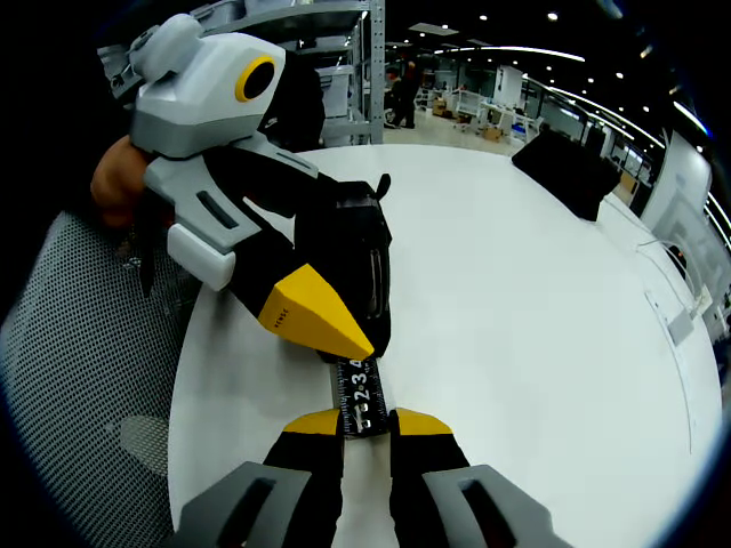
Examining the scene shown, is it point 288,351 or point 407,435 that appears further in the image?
point 288,351

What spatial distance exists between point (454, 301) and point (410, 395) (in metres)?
0.080

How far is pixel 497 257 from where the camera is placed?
210 millimetres

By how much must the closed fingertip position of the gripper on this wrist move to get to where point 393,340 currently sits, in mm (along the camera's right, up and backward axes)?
(13, 28, -31)

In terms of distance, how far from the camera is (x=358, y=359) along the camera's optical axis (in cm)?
11.7

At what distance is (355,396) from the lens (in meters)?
0.115

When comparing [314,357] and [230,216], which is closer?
[230,216]

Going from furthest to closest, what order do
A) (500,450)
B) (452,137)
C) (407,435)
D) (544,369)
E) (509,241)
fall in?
1. (452,137)
2. (509,241)
3. (544,369)
4. (500,450)
5. (407,435)

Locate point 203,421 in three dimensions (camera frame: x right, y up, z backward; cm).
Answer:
(-10.7, -8.6, -11.4)

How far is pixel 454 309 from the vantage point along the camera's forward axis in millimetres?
172

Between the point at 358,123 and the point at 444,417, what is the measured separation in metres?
0.974

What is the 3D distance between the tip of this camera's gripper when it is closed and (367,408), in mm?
17

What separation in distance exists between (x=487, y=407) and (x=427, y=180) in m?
0.292

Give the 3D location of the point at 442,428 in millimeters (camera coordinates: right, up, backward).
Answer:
(30, -56, -83)

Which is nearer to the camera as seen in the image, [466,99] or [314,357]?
[314,357]

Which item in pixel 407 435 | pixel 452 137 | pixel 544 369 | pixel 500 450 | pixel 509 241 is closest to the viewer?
pixel 407 435

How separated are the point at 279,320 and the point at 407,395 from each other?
8.5 centimetres

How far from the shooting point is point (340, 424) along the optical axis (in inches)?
3.74

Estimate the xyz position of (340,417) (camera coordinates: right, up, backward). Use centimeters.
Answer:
(-1.2, -5.8, -9.9)

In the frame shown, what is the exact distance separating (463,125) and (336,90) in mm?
3467

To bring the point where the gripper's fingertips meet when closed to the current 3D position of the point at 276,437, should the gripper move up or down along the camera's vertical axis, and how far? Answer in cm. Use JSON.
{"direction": "down", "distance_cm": 2.4}

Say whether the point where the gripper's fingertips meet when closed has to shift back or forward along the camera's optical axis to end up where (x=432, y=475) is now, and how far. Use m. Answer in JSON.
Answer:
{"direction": "back", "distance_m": 0.074}

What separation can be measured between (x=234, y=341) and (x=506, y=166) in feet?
1.790

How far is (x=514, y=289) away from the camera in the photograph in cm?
18.4

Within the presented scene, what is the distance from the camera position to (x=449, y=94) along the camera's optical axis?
3112 mm

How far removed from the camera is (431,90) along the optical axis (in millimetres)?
3496

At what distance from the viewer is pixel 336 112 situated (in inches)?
33.27
